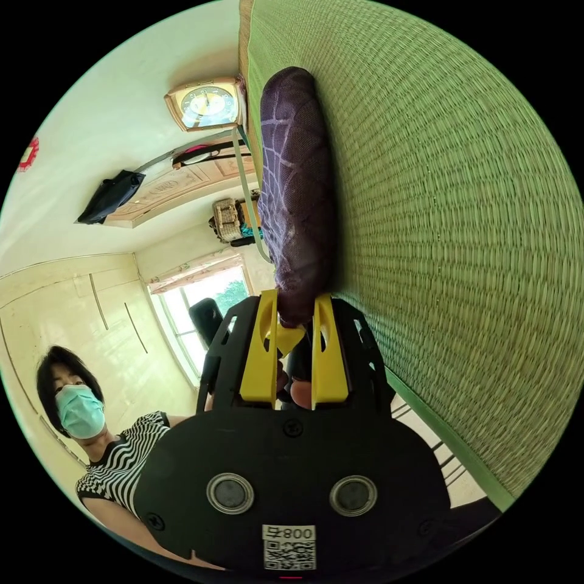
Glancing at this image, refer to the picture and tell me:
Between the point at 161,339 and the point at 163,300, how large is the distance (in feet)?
2.328

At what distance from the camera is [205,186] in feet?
4.153

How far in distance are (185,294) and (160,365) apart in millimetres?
1298

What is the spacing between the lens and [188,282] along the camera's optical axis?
2.256 m

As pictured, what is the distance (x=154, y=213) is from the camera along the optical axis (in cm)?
127.3

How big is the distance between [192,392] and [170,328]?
56.37 inches

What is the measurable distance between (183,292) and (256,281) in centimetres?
125.7

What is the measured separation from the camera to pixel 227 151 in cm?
72.2

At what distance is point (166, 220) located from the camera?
4.943ft

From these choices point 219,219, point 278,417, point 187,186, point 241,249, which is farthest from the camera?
point 241,249

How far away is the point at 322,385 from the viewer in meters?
0.064

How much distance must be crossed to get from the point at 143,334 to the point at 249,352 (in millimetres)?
3071

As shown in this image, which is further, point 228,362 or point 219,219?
point 219,219

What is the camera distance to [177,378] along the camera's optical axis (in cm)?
257.5

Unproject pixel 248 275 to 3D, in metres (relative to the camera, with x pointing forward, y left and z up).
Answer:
(2.418, 0.655, 0.357)

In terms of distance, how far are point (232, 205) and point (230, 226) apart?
0.722 ft

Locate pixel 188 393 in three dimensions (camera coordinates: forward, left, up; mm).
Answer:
(2758, 2111, -1881)

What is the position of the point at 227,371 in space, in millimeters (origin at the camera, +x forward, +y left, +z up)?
(66, 28, -31)

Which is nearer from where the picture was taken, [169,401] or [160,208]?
[160,208]

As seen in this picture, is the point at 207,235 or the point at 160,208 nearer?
the point at 160,208

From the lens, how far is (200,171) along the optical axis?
97.7cm

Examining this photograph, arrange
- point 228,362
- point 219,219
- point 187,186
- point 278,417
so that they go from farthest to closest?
point 219,219, point 187,186, point 228,362, point 278,417

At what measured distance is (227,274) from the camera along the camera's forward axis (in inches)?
96.27
